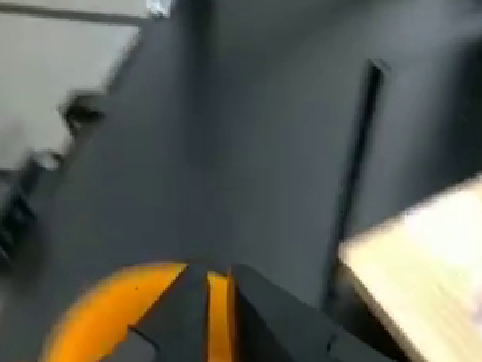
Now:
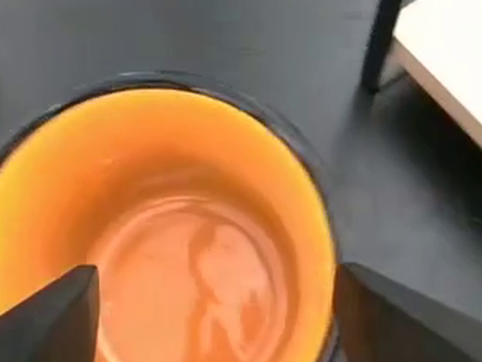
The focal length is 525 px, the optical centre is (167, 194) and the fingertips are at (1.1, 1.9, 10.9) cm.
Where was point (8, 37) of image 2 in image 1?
[71, 221]
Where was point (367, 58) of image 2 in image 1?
[326, 274]
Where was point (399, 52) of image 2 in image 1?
[350, 275]
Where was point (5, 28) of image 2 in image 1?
[71, 214]
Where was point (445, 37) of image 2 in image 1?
[384, 275]
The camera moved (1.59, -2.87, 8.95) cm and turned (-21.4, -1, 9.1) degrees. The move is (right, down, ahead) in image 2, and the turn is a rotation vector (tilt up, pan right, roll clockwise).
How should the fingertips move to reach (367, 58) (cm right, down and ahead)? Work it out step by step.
Match in image 1: (326, 274)
Lens distortion: small
Corrected for the turn = (326, 274) rotated by (21.4, 1, -9.1) degrees = (335, 48)
Shift in x = 335 - 367 = -32 px
Pixels from centre = 335 - 167 = 168 px
Depth = (focal length × move right - pixels from centre × move ahead) / shift = (525 × 1.59 - 168 × 8.95) / (-32) = (834.75 - 1503.6) / (-32) = -668.85 / (-32) = 20.9 cm
Right of the camera = (x - centre x) × depth / focal length = (367 - 167) × 20.9 / 525 = 8.0 cm
Down from the camera = (y - centre y) × depth / focal length = (58 - 194) × 20.9 / 525 = -5.4 cm
Offset = (right, down, depth) - fingertips = (8.0, -5.4, 20.9) - (1.1, 1.9, 10.9) = (6.9, -7.3, 10.0) cm
Between the fingers? no
